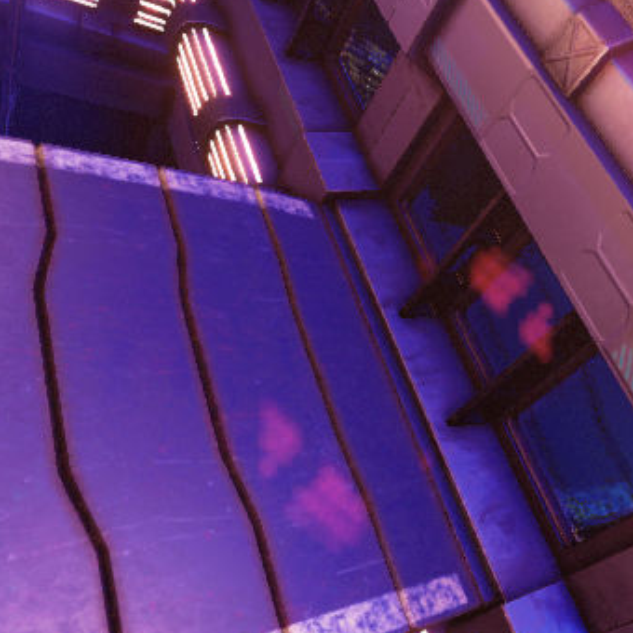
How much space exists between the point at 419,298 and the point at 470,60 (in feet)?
6.34

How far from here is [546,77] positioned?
4087 millimetres

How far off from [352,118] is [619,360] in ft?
15.1

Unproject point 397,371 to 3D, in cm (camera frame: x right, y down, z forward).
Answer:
(73, 49, 520)

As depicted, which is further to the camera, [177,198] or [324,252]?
[324,252]

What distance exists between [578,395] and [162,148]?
959cm

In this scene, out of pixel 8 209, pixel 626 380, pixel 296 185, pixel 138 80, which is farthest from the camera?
pixel 138 80

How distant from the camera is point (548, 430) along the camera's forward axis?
462 centimetres

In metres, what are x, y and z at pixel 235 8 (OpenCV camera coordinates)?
(-0.94, -3.94, 8.51)

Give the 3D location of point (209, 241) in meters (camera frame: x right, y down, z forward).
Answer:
(-0.81, -0.58, 5.13)

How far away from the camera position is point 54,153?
502 centimetres

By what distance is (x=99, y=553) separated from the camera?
10.8 feet

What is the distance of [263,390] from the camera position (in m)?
4.40

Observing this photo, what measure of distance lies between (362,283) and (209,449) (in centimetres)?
244

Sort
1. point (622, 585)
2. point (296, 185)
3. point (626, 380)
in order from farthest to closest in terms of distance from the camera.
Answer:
point (296, 185) → point (622, 585) → point (626, 380)

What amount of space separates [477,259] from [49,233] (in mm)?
3220

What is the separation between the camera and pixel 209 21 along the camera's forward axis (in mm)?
8520

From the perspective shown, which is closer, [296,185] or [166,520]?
[166,520]

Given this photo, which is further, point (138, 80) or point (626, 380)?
point (138, 80)

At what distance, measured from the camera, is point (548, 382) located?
4.52m

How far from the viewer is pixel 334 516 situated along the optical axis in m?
3.96

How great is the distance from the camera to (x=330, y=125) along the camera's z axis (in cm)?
698

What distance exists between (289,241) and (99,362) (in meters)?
2.16
